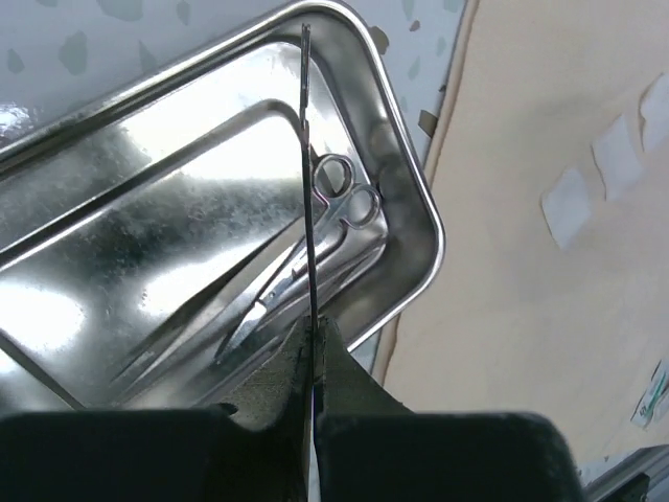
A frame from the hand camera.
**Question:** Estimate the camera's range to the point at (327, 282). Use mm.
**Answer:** 252 mm

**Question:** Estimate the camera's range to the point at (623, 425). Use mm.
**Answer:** 535 mm

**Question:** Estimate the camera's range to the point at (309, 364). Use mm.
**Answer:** 102 mm

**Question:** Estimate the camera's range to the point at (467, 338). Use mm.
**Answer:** 329 mm

